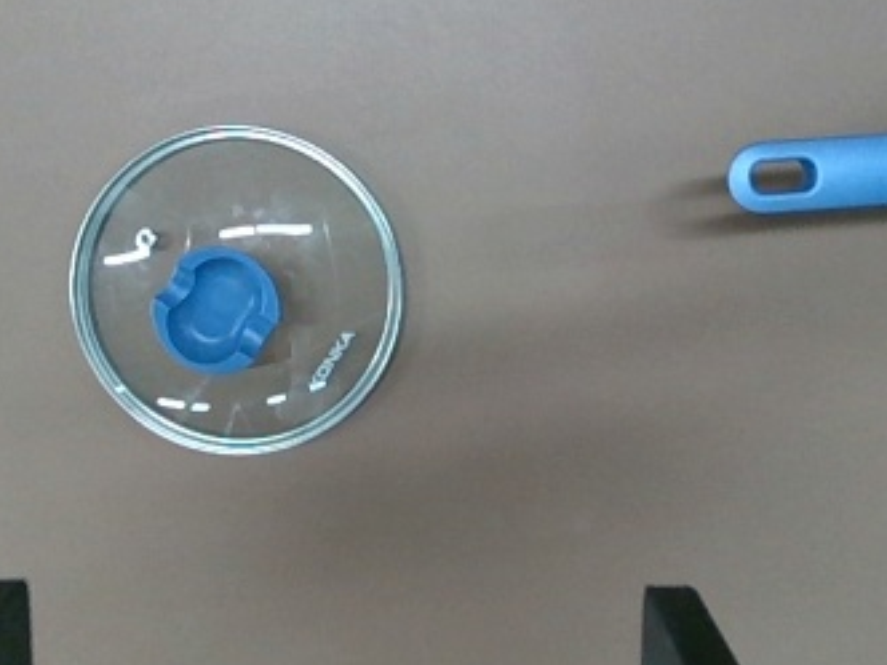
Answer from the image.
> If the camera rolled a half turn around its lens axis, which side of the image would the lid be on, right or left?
right
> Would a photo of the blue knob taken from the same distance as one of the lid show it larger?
no
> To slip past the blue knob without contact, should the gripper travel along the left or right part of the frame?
right
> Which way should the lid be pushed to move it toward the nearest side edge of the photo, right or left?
left
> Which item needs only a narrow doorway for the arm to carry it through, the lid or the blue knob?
the blue knob
